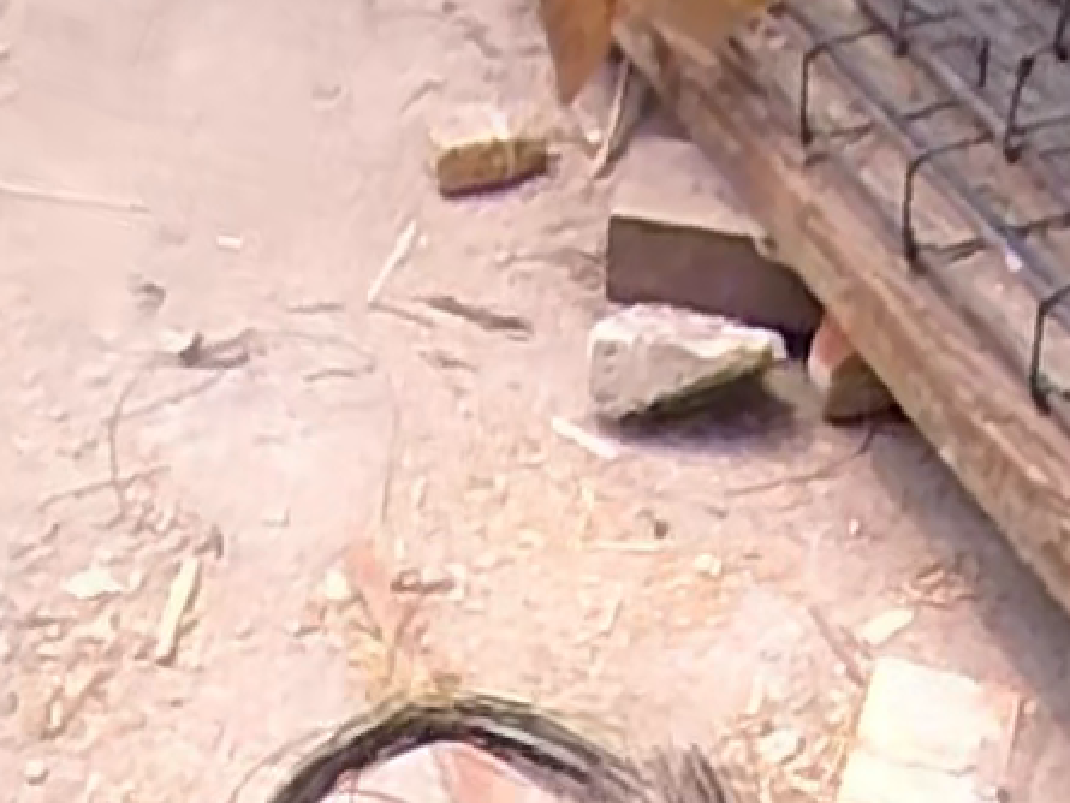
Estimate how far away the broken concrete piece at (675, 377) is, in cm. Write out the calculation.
Edge pixels: (586, 359), (786, 359)
Real size: about 13.9 cm
Apparent size = 786 - 586 = 200 px
Focal length: about 1780 px
Depth = focal length * real size / apparent size = 1780 * 13.9 / 200 = 123.7 cm
